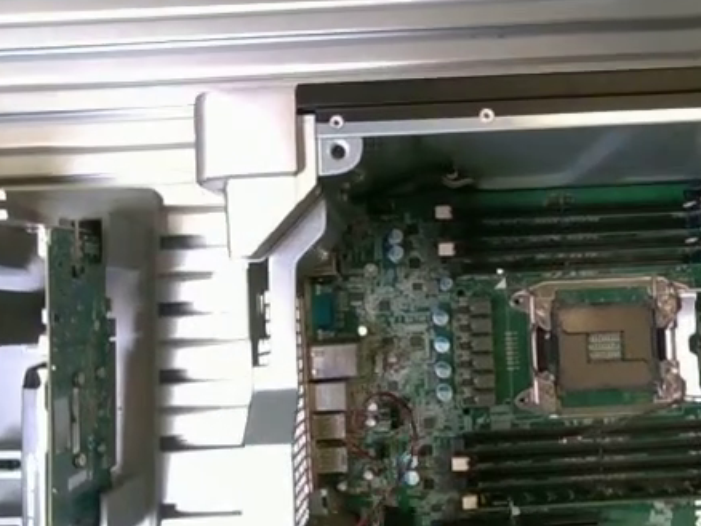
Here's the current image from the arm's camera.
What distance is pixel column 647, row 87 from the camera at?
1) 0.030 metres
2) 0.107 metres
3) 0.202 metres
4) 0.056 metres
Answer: 3
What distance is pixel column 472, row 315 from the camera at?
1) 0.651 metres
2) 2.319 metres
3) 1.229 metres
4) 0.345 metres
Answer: 4
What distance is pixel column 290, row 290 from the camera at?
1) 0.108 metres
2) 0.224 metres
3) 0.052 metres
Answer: 2
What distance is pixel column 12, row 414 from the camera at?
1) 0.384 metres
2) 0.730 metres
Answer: 1
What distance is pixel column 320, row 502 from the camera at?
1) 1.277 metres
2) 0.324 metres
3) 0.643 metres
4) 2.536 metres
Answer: 2
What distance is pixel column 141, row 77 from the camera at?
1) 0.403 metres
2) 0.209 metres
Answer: 1
